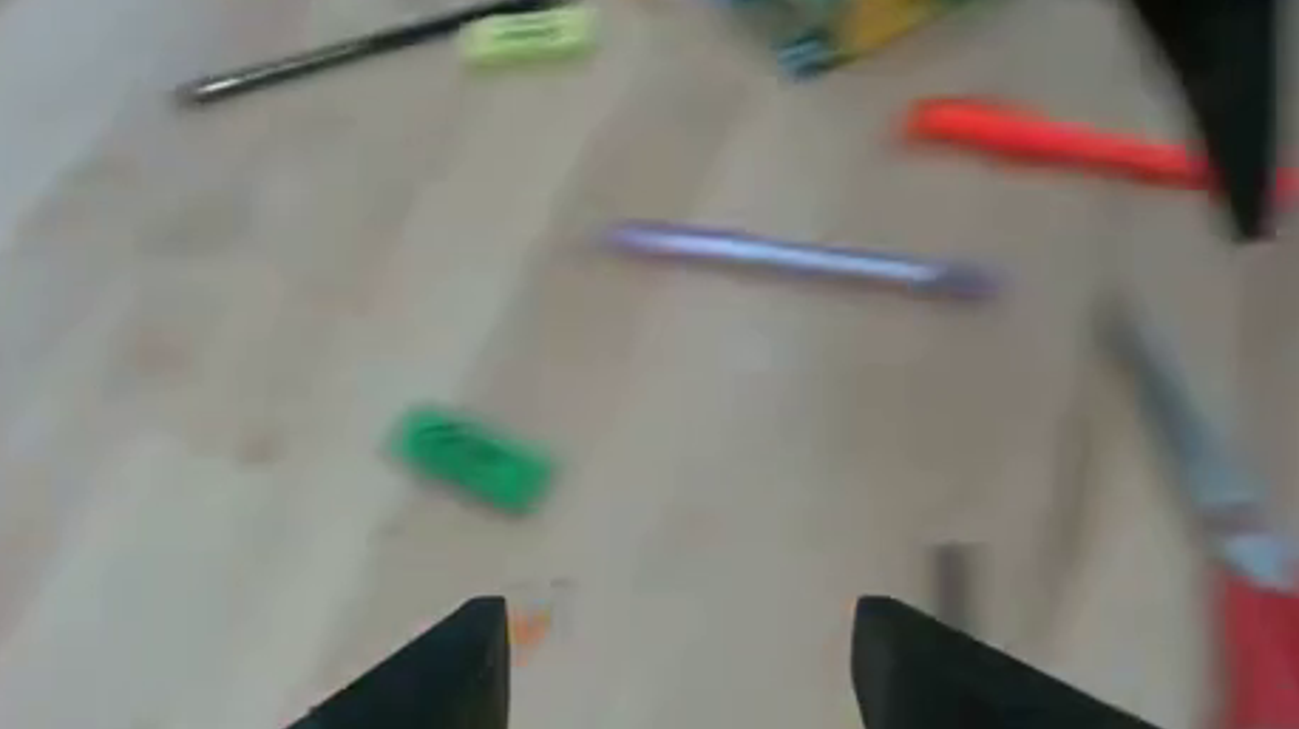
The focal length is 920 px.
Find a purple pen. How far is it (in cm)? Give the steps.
Location: (792, 256)
Edge pixels: (605, 232), (993, 285)
Size in pixels = sqrt((993 - 605)^2 + (285 - 232)^2) = 392 px
True size: about 13.4 cm
Depth = focal length * true size / size in pixels = 920 * 13.4 / 392 = 31.4 cm
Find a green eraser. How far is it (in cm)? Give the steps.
Location: (475, 460)
Edge pixels: (397, 429), (549, 492)
Size in pixels = sqrt((549 - 397)^2 + (492 - 429)^2) = 165 px
True size: about 5.3 cm
Depth = focal length * true size / size in pixels = 920 * 5.3 / 165 = 29.6 cm
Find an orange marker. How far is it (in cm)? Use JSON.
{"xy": [1082, 148], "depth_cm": 32.5}
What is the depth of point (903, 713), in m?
0.09
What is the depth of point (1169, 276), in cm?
31.1
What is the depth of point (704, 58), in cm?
36.3
